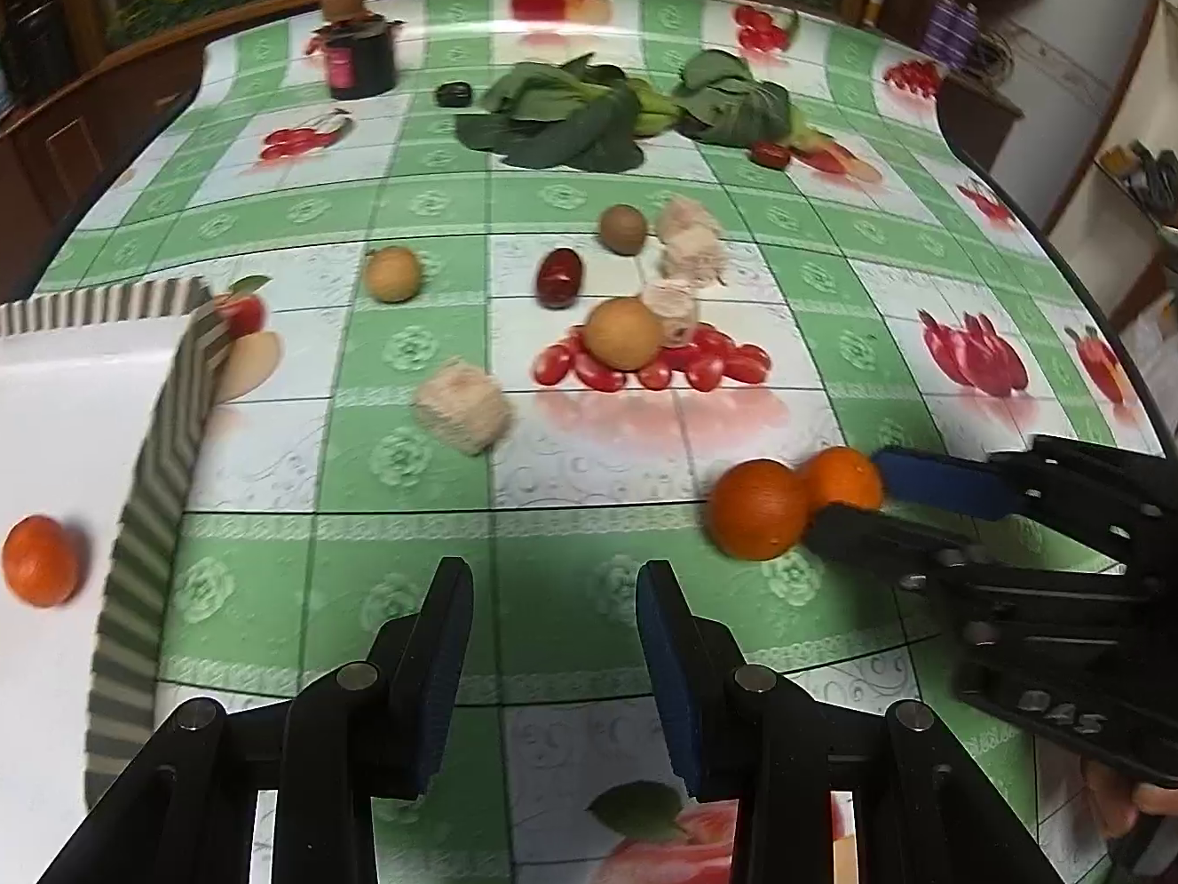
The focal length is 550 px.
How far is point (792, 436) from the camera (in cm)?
19.4
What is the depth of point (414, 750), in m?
0.07
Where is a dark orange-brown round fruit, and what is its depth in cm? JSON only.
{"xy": [758, 513], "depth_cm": 14.8}
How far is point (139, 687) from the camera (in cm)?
11.6
